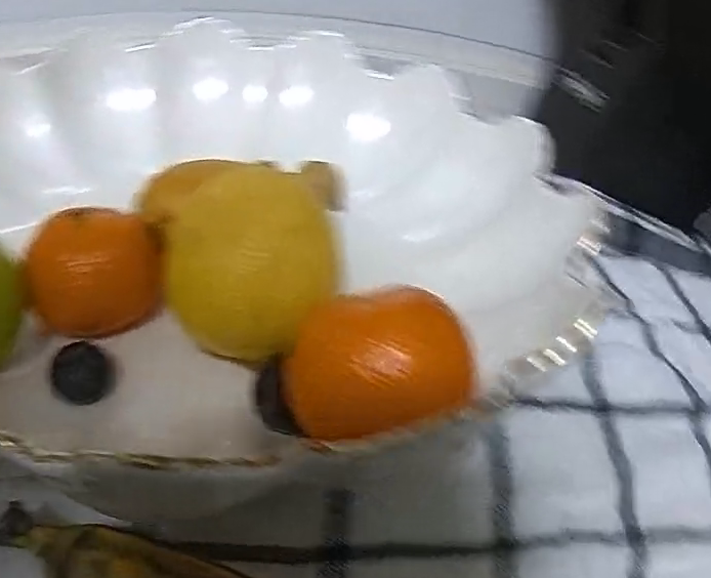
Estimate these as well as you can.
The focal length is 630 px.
What is the depth value of the spot at pixel (193, 51)? In m, please. Number only.
0.308

What is the depth value of the spot at pixel (615, 375)? In m, please. Number only.
0.253

What is the depth value of the spot at pixel (398, 203)? In m, please. Number only.
0.283

What is the depth value of the spot at pixel (101, 76)? In m, please. Number only.
0.294

What is the depth value of the spot at pixel (321, 7)? In m, please. Number only.
0.385

What is the depth value of the spot at pixel (239, 194)? In m, please. Number only.
0.187

Estimate the camera's range to the spot at pixel (636, 518). In m, please. Number only.
0.197

What is the distance between the spot at pixel (239, 194) and the spot at pixel (636, 518), measured point to point? In m, please. Number only.
0.169

